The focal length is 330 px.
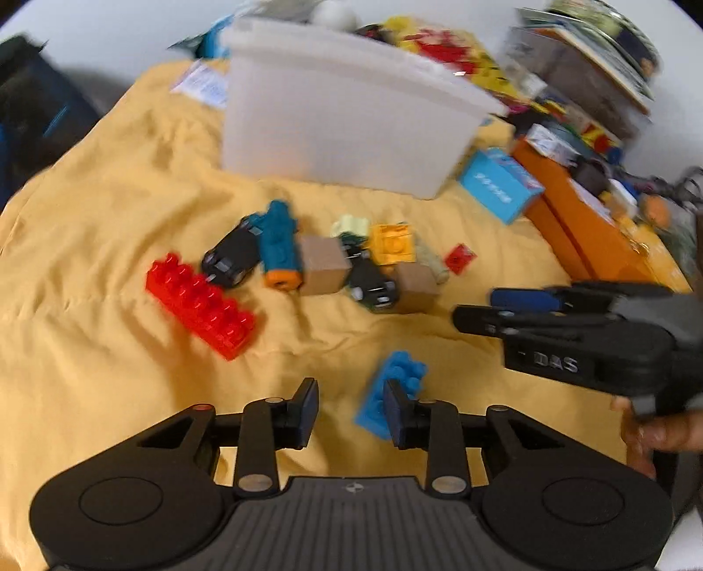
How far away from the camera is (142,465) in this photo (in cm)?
5.8

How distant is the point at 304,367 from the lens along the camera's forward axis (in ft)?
0.61

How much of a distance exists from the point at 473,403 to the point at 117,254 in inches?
10.49

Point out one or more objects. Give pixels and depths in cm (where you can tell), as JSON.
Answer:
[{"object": "yellow cloth", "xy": [110, 219], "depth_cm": 19.6}, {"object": "small blue brick", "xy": [395, 374]}]

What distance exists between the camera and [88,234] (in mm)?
181

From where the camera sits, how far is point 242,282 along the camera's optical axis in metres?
0.21

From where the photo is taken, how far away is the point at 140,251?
0.609ft

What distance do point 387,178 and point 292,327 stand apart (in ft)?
0.67

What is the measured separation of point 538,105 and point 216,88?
1.774 ft

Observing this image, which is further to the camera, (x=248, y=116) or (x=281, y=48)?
(x=248, y=116)

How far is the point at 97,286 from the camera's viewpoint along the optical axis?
16.5 cm

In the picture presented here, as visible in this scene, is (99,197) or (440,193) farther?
(440,193)

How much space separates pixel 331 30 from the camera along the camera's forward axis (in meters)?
0.28

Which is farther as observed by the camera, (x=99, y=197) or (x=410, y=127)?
(x=410, y=127)

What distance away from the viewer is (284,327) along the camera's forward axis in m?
0.19

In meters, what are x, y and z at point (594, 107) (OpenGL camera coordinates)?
(0.499, 0.420, -0.428)

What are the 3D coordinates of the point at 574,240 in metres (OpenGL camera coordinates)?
(0.306, 0.098, -0.365)

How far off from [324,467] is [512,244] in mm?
333
